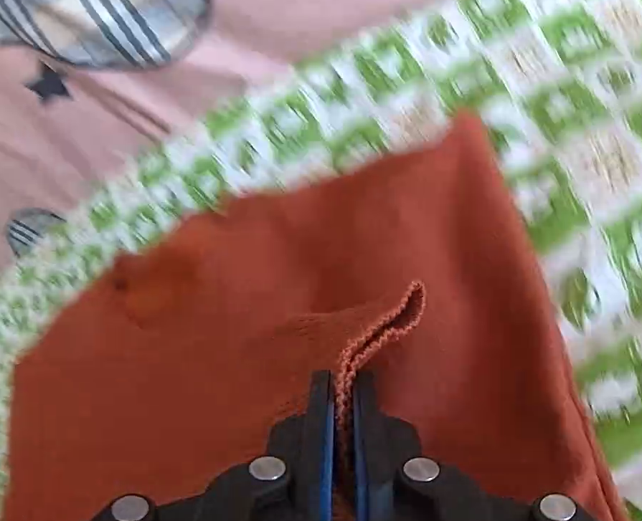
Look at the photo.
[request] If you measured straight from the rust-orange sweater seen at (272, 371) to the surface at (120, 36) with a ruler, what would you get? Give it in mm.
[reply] 274
